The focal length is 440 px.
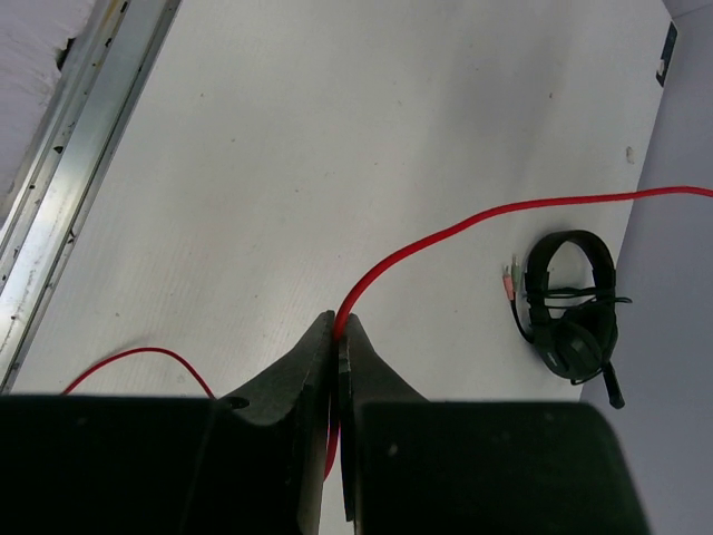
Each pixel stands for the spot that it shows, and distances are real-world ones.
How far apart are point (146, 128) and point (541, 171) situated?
18.59 inches

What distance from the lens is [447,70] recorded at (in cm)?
45.9

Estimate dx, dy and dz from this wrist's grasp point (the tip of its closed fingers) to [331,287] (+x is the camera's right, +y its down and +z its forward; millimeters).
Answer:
(-17, -5, 253)

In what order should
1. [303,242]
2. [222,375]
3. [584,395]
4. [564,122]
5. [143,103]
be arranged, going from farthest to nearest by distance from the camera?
1. [584,395]
2. [564,122]
3. [303,242]
4. [222,375]
5. [143,103]

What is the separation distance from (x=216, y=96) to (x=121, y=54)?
66 millimetres

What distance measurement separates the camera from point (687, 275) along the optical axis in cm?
63.1

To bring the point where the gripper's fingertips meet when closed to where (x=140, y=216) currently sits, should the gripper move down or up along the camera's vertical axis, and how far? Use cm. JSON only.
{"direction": "up", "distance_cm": 5.7}

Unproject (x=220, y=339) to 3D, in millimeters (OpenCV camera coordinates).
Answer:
(-109, 52, 348)

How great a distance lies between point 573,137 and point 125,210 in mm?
571

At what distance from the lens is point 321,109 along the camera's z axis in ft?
1.248

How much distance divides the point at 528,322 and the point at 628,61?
44.9 centimetres

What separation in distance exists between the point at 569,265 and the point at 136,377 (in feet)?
1.859

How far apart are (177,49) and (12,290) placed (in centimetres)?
19.7

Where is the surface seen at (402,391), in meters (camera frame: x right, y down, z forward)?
(0.009, 0.022, 0.083)

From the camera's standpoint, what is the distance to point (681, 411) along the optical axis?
58.2cm

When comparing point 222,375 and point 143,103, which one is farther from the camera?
point 222,375

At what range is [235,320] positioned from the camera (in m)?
0.354

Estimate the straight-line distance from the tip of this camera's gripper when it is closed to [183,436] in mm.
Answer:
117

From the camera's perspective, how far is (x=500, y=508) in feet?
0.100

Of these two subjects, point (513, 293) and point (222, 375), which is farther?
point (513, 293)

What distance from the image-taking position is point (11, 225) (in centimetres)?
26.7

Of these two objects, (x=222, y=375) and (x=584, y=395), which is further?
(x=584, y=395)

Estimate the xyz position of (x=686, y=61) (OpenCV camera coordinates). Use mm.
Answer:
(561, -360, 734)

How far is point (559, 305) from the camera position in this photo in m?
0.610

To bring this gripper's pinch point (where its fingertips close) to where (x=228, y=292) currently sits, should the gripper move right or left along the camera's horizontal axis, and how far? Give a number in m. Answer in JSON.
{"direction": "left", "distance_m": 0.096}

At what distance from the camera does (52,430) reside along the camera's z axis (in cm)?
3.3

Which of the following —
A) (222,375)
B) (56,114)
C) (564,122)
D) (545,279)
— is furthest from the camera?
(564,122)
